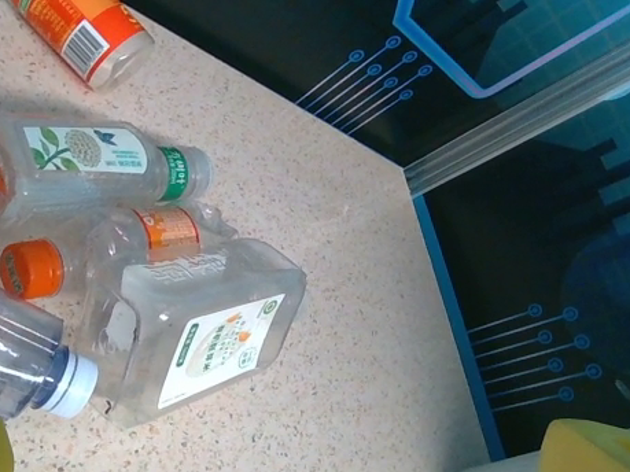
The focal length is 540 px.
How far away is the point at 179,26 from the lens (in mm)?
530

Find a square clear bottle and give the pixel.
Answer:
(198, 332)

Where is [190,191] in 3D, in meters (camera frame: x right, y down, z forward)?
(-0.090, -0.032, 0.380)

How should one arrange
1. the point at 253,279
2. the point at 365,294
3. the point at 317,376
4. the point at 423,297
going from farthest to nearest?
1. the point at 423,297
2. the point at 365,294
3. the point at 317,376
4. the point at 253,279

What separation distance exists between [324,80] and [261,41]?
0.104 metres

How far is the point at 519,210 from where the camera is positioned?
0.776m

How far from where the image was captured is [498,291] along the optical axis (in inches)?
30.23

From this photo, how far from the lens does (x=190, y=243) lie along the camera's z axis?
13.00 inches

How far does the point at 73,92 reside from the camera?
1.253ft

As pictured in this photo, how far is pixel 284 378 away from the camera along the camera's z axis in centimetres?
43.1

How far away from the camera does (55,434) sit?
0.891ft

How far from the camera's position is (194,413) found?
0.347 meters

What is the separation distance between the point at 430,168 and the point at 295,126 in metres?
0.301

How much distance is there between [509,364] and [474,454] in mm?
156

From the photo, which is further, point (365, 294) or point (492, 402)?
point (492, 402)

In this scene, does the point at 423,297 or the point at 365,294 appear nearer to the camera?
the point at 365,294

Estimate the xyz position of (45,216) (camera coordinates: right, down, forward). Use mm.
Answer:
(-145, -11, 275)

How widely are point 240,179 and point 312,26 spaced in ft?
0.642

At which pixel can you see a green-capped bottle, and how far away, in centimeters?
[95, 165], 29.4 centimeters
